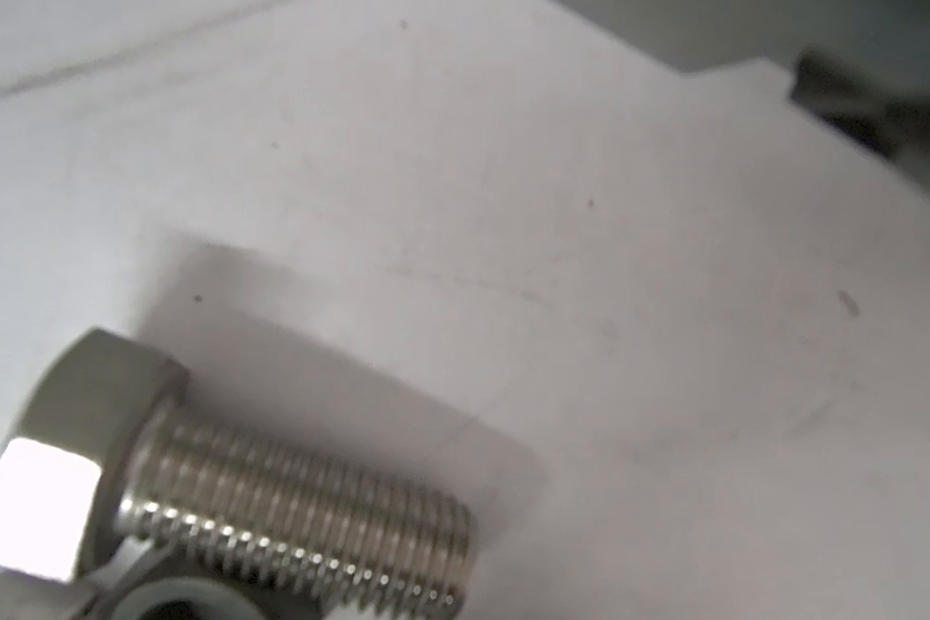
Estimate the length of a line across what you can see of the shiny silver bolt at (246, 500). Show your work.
True size: about 4.6 cm
Edges: (11, 438), (473, 561)
Size in pixels = sqrt((473 - 11)^2 + (561 - 438)^2) = 478 px
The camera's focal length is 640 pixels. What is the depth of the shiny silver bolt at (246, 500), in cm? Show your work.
Depth = focal length * true size / size in pixels = 640 * 4.6 / 478 = 6.2 cm
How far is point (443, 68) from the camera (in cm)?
7.0
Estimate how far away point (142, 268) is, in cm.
7.7
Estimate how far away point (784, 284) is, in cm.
7.7
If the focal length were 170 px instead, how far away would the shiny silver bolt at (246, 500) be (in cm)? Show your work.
Depth = focal length * true size / size in pixels = 170 * 4.6 / 478 = 1.6 cm
